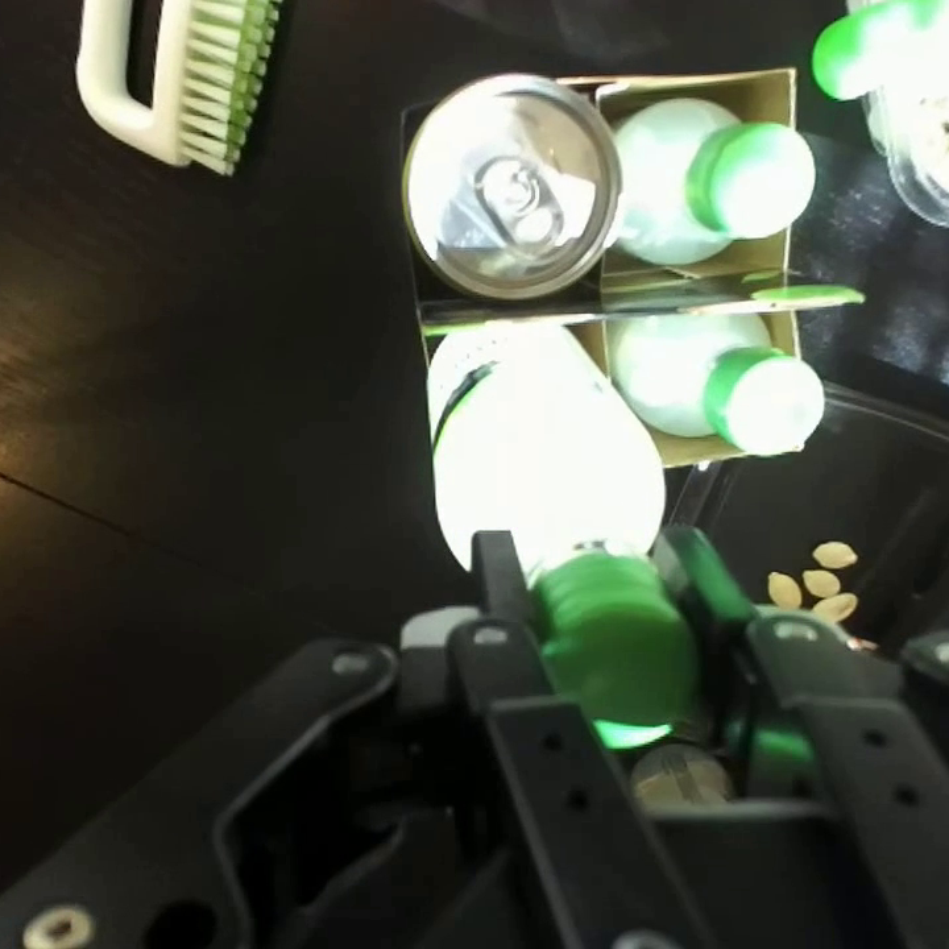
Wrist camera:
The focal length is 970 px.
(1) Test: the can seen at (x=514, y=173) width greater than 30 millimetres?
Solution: yes
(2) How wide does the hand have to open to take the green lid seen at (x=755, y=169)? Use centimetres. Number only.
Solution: 2.9
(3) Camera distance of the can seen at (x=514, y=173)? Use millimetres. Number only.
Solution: 241
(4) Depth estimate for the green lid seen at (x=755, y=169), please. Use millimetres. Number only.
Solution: 221
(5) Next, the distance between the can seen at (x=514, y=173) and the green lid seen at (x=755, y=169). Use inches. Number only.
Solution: 2.3
